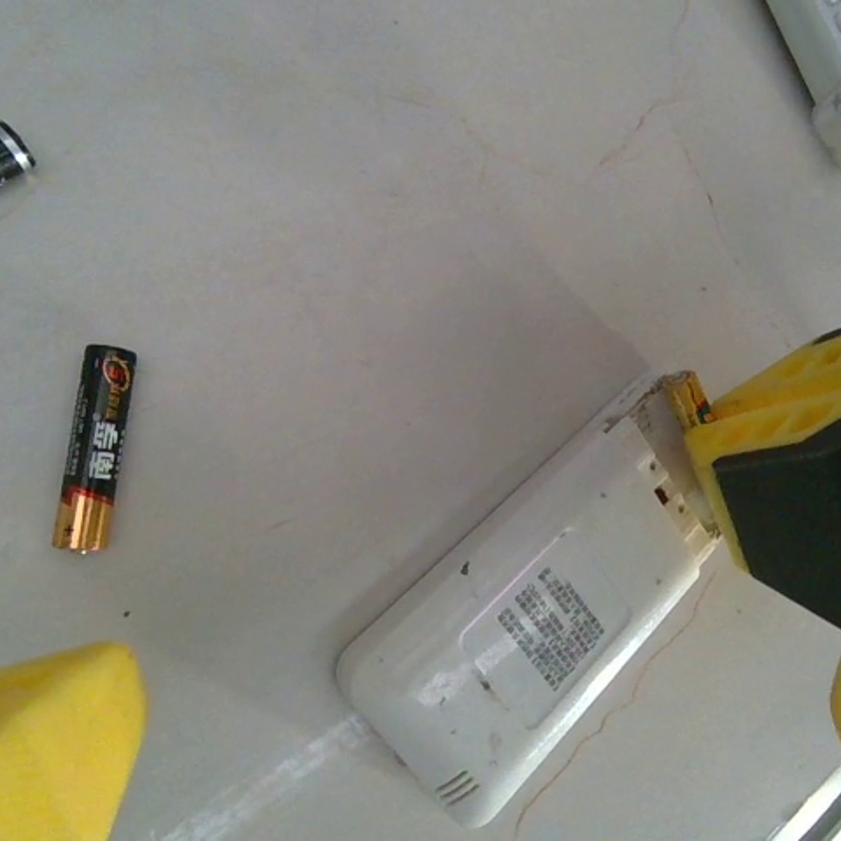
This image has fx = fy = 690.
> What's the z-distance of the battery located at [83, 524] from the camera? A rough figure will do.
around 14 centimetres
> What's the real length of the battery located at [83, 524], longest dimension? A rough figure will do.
around 4 centimetres
